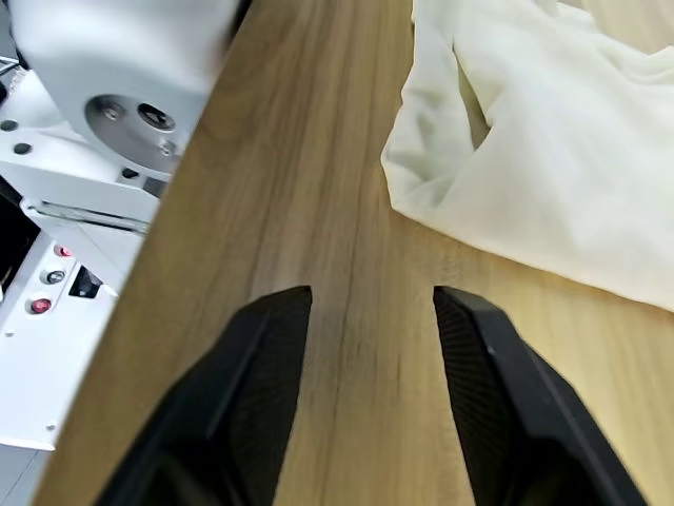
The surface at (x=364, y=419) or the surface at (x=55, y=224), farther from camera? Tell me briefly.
The more distant is the surface at (x=55, y=224).
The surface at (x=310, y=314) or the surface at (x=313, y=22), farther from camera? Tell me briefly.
The more distant is the surface at (x=313, y=22).
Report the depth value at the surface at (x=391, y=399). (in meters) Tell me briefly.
About 0.111 m.
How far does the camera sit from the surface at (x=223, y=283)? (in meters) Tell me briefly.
0.112 m from the camera.
